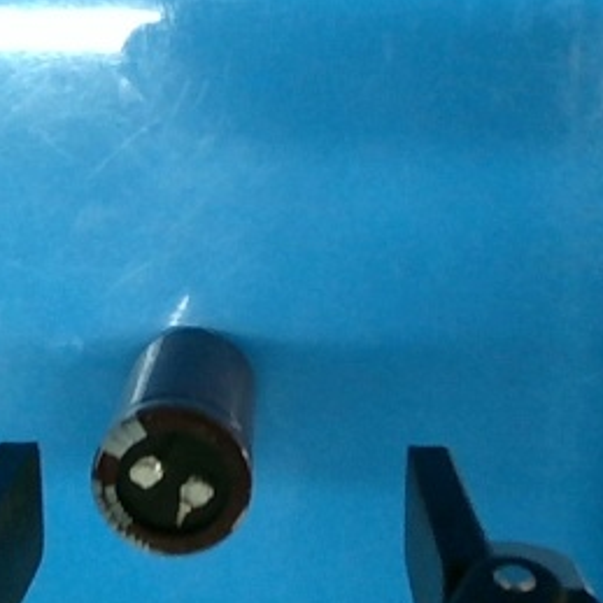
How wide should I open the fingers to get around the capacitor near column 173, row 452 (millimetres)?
27 mm
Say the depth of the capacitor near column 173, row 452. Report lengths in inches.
6.5 in
